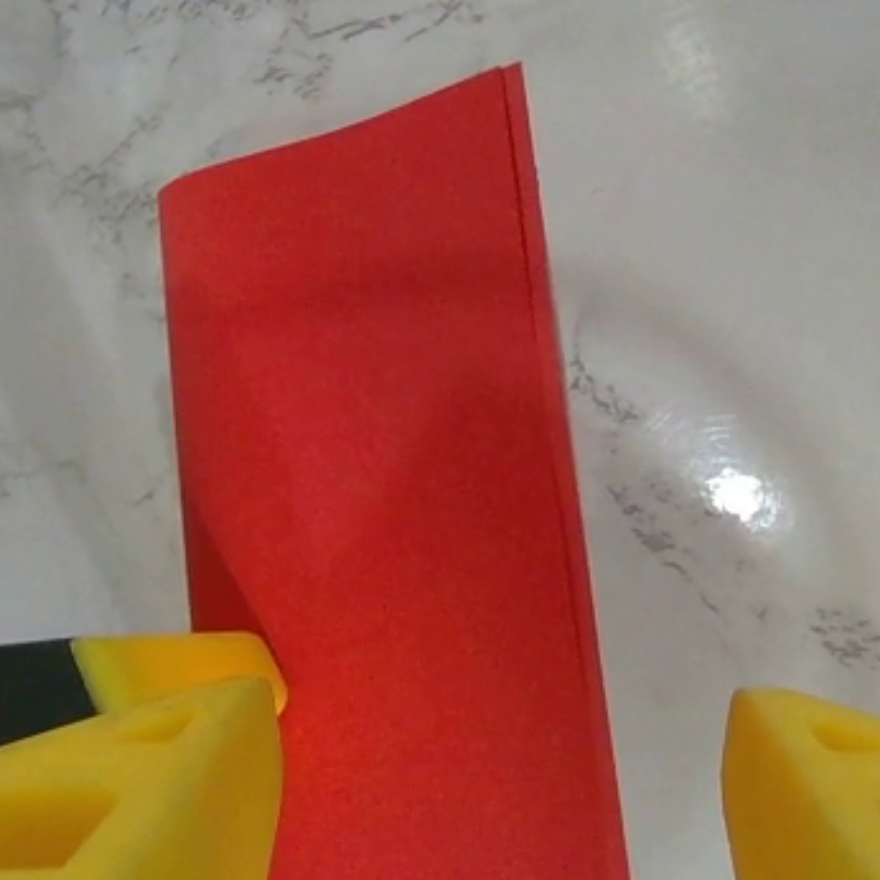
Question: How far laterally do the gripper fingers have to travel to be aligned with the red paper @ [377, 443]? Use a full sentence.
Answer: The lateral offset of the red paper from the gripper fingertips is 2.3 centimeters left.

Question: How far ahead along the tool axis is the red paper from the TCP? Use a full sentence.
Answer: The approach-axis offset between the TCP and the red paper is 8.8 centimeters.

